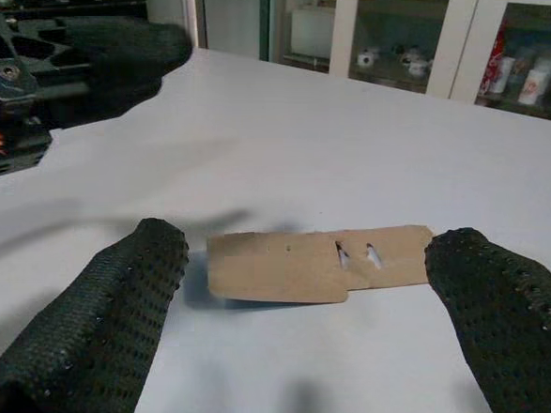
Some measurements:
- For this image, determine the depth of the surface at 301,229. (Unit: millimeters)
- Estimated at 261 mm.
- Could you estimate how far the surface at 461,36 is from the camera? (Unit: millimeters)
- 851 mm.
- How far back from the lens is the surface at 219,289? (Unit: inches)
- It's 8.1 in away.
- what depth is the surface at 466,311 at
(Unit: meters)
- I'd estimate 0.084 m.
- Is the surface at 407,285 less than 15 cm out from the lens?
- nope
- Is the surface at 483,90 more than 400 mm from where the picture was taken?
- yep
